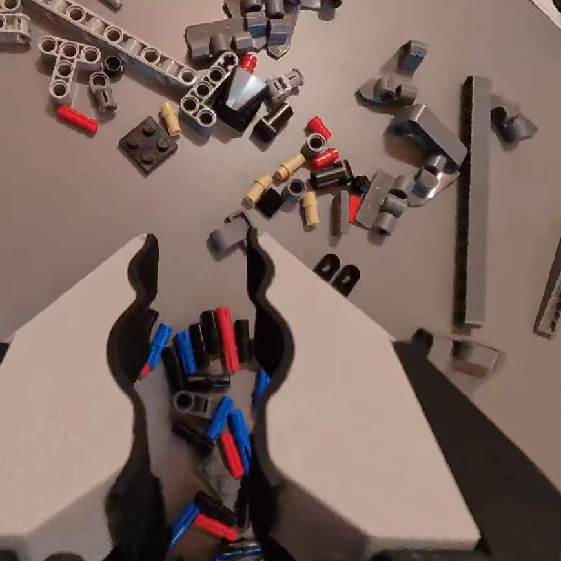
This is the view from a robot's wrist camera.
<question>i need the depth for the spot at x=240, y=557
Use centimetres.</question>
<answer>18 cm</answer>
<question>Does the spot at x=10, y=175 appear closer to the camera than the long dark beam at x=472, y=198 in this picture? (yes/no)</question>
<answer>yes</answer>
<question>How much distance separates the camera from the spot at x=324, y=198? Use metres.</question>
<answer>0.21 m</answer>
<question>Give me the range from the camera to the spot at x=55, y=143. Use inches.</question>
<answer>7 in</answer>
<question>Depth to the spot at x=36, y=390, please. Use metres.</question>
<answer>0.08 m</answer>
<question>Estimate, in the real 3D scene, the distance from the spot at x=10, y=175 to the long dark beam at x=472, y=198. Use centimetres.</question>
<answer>18 cm</answer>
